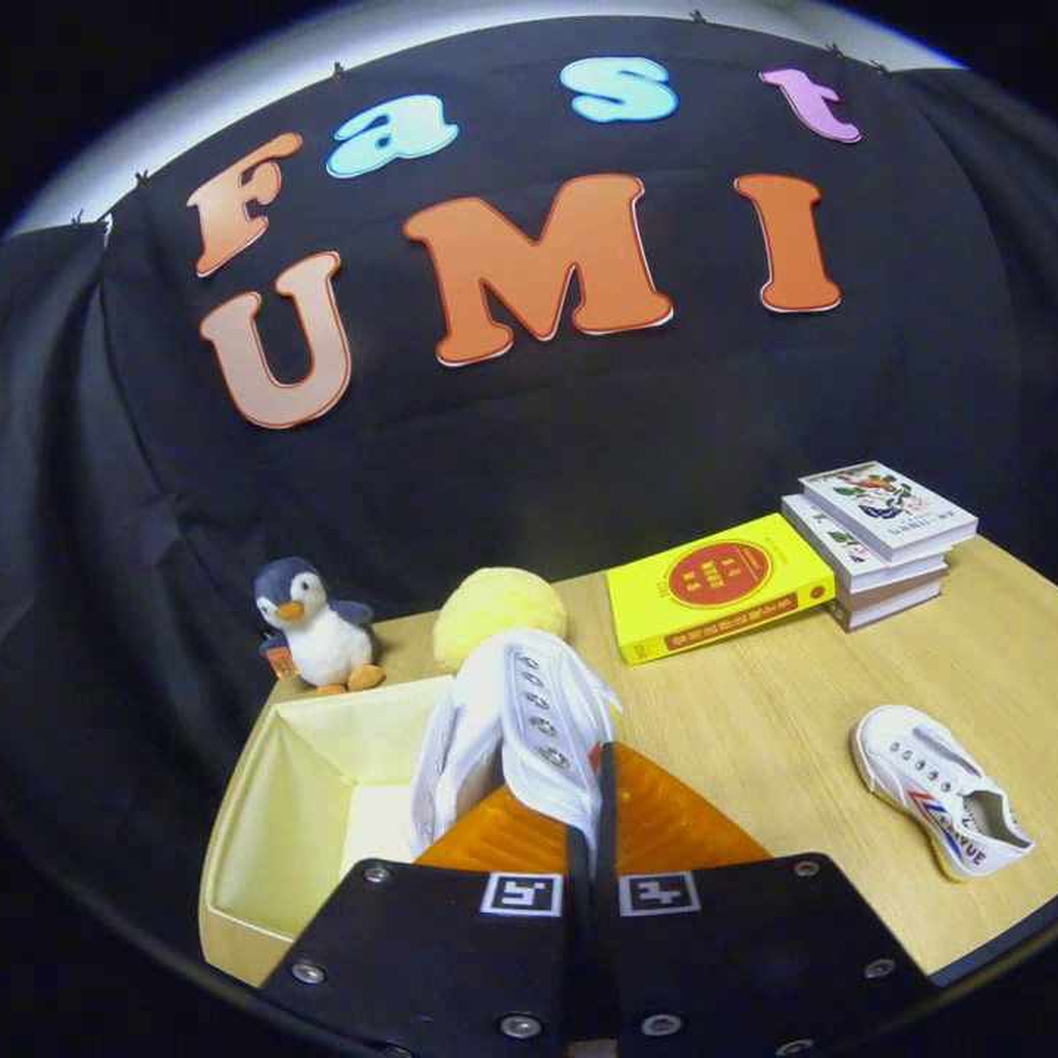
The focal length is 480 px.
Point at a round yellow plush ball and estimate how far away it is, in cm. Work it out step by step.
Position in the image: (497, 607)
Endpoints: (433, 631), (556, 593)
Size in the image = √((556 - 433)² + (631 - 593)²) = 129 px
Real size ≈ 15.1 cm
Depth = focal length × real size / size in the image = 480 × 15.1 / 129 = 56.2 cm
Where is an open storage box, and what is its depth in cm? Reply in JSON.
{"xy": [281, 823], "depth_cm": 28.5}
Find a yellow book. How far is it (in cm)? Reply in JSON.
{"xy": [719, 585], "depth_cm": 56.1}
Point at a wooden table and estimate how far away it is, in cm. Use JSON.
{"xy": [751, 720], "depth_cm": 43.4}
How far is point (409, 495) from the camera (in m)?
0.78
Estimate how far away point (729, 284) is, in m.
0.61
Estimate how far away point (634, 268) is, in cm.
59.0
